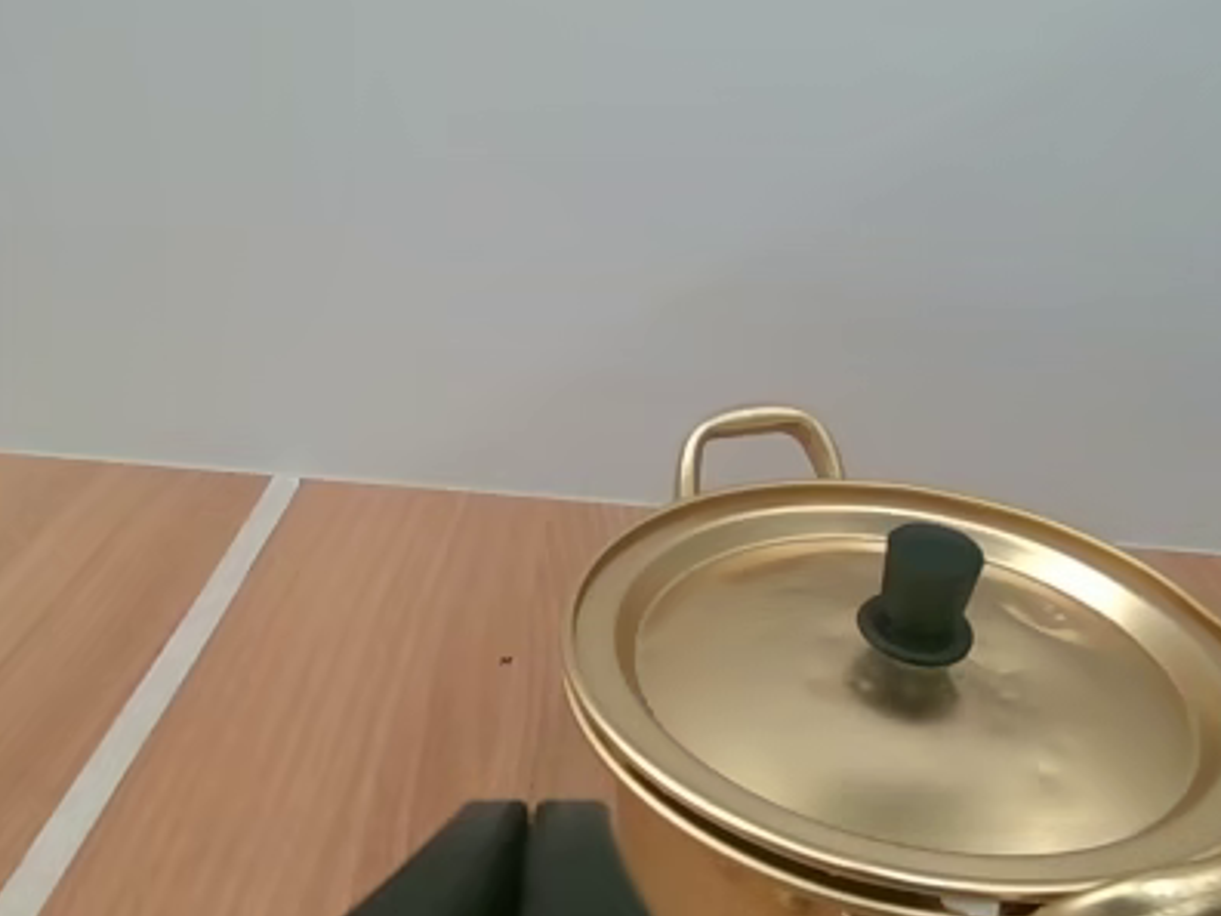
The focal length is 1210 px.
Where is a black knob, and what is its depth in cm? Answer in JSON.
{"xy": [914, 624], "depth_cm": 27.7}
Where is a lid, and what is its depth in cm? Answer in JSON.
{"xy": [784, 655], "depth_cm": 28.3}
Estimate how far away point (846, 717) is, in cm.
26.4
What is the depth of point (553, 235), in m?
0.443
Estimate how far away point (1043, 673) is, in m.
0.286
